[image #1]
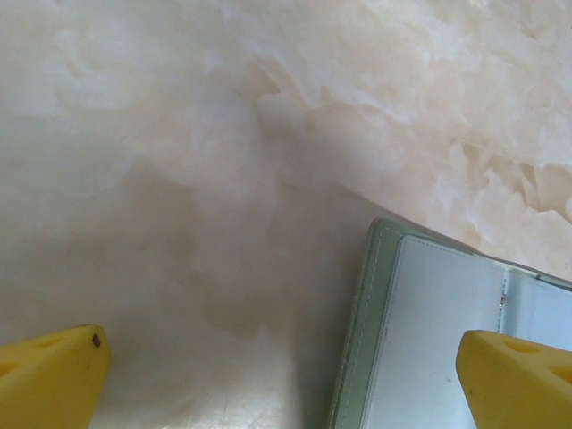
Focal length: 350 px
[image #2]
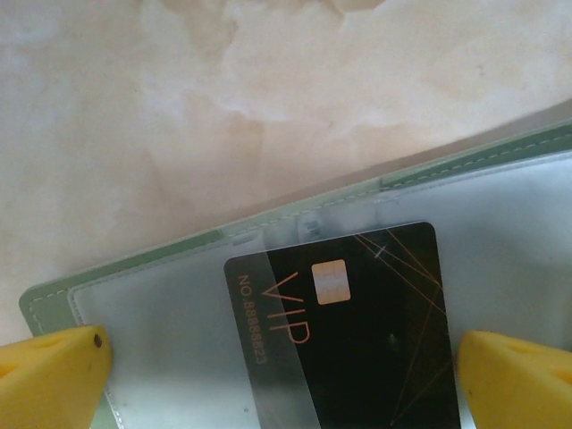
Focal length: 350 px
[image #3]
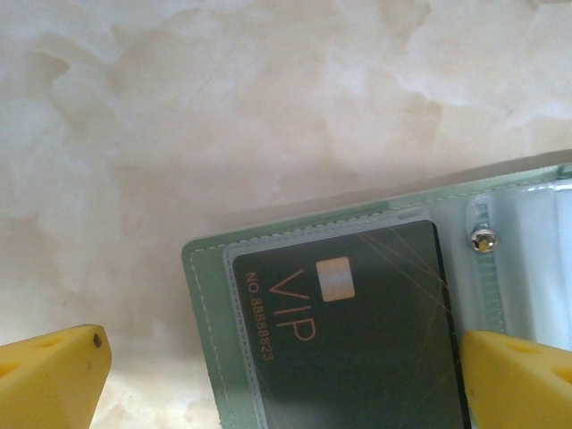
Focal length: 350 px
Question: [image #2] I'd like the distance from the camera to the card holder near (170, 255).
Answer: About 93 millimeters.

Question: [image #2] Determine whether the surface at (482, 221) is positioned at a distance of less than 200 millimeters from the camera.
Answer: Yes.

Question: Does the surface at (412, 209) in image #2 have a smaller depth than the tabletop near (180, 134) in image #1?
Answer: Yes.

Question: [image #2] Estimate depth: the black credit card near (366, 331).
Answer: About 91 millimeters.

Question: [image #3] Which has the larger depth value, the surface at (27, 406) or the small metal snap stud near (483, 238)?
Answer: The small metal snap stud near (483, 238).

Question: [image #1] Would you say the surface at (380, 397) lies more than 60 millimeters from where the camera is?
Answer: Yes.

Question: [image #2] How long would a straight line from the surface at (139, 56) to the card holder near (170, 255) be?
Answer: About 53 millimeters.

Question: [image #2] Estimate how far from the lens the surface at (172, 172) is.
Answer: About 96 millimeters.

